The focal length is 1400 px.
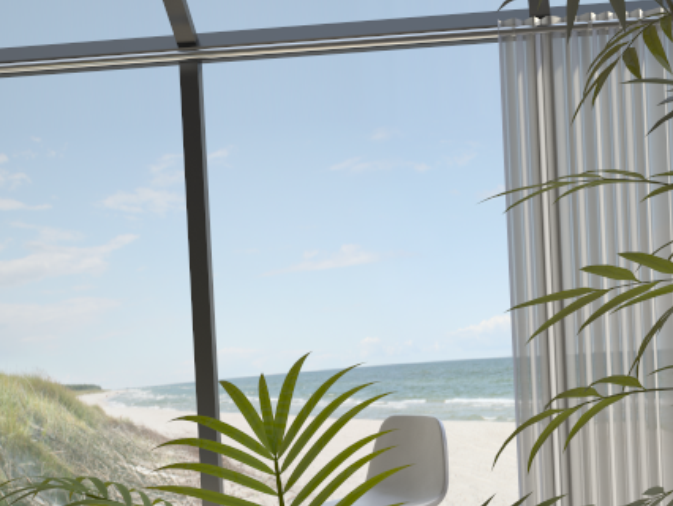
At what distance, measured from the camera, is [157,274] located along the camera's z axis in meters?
15.5

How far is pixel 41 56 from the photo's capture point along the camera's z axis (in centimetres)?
564

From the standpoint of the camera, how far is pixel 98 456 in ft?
50.3

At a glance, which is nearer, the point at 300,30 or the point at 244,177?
the point at 300,30

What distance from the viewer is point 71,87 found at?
15333 millimetres

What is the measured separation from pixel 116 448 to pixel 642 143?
442 inches

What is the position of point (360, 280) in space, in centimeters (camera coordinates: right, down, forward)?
(28, 31, 1571)

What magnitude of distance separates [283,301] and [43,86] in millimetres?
3472

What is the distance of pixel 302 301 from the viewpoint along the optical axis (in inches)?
619

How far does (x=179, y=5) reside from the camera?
5.39 metres

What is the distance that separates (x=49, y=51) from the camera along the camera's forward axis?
5652mm

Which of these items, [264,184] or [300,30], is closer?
[300,30]

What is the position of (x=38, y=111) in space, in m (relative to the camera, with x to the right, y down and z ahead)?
(-3.17, -1.50, 15.19)

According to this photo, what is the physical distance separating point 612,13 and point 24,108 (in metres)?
11.0

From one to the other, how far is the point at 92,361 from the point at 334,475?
9.71 ft

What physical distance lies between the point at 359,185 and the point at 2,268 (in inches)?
156

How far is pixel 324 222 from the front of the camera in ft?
51.6

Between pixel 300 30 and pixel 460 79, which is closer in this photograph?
pixel 300 30

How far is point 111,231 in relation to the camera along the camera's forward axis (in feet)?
50.6

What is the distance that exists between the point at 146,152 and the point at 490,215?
386 cm

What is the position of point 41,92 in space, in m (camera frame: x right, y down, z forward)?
(-3.14, -1.71, 15.21)
